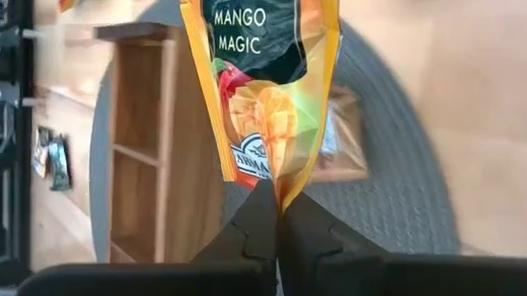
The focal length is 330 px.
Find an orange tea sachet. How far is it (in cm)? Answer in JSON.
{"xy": [261, 19], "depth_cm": 9.4}
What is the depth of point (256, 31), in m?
0.095
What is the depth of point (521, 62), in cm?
12.4
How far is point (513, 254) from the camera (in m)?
0.128
